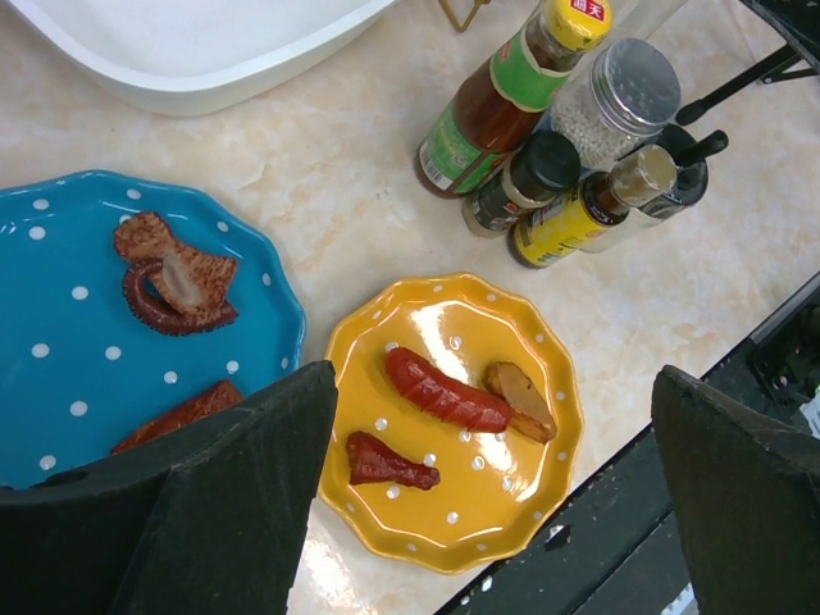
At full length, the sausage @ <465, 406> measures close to 9.1 centimeters.
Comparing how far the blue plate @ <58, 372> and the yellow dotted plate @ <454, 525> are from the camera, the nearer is the blue plate.
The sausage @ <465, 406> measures 2.6 centimeters across.
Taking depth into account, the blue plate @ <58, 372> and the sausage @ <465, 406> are 22.9 centimeters apart.
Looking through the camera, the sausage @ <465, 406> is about 35.9 centimeters away.
